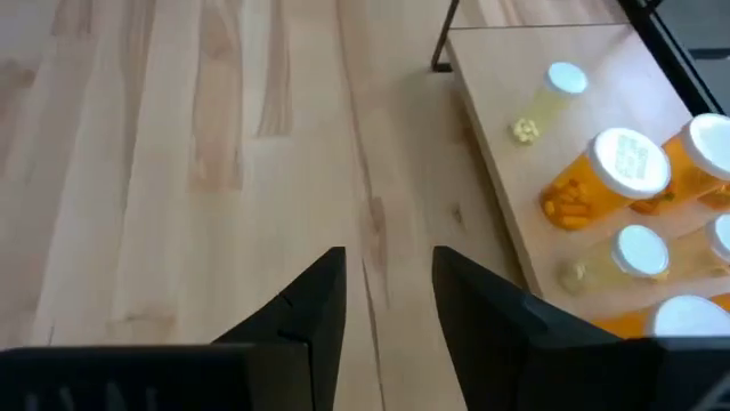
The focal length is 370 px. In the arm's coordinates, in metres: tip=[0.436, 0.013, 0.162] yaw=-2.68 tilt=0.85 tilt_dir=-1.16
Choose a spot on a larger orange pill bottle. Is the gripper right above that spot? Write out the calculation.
Larger orange pill bottle: pixel (617, 175)
Spot straight below the gripper: (366, 342)
Error right in the picture ≈ 0.129 m
Error up in the picture ≈ 0.073 m
Picture right, in the arm's axes = (cos(yaw), sin(yaw)) = (cos(-2.68), sin(-2.68)) = (-0.895, -0.445)
Picture up, in the arm's axes = (-sin(yaw), cos(yaw)) = (0.445, -0.895)
Move = error right · picture right + error up · picture up = 0.129 · (-0.895, -0.445) + 0.073 · (0.445, -0.895) = (-0.083, -0.123) m
New position = tip + move = (0.436, 0.013) + (-0.083, -0.123) = (0.353, -0.110) m
Length of the move = √((-0.083)² + (-0.123)²) = 0.148 m
Lined up (within 0.02 m)? 0.148 ≥ 0.02, so no
